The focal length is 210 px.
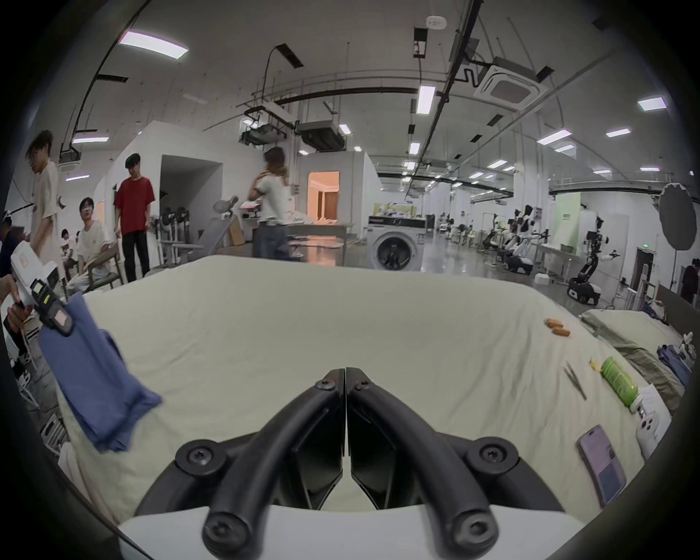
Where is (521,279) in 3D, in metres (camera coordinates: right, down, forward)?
(3.498, -0.031, 3.302)

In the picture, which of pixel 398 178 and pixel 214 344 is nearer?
pixel 214 344

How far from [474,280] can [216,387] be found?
3.550 ft

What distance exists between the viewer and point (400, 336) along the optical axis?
463 mm

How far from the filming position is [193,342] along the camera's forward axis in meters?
0.371

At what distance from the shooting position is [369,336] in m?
0.462

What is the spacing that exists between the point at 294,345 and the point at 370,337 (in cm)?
17.2

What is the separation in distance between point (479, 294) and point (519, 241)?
15.088 feet

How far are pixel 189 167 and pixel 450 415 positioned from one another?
6628mm

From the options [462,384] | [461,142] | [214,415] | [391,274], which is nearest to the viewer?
[214,415]

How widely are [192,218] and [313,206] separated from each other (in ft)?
14.104

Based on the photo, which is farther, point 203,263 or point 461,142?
point 461,142

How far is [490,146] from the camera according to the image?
5699mm

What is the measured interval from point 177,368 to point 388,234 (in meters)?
1.965

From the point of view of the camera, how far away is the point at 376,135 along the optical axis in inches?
279.91

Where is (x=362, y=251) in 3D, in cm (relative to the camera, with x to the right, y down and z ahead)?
(32.0, -73.7, 511.5)

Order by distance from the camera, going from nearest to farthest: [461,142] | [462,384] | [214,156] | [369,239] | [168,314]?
[462,384], [168,314], [369,239], [214,156], [461,142]

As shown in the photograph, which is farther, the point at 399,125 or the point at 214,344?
the point at 399,125

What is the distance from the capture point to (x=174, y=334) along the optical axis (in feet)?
1.245

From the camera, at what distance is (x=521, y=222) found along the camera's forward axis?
3.545m

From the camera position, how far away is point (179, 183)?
4.676 m

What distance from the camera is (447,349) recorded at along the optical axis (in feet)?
1.335

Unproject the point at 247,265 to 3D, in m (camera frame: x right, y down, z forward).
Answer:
(-0.543, -0.078, 1.013)
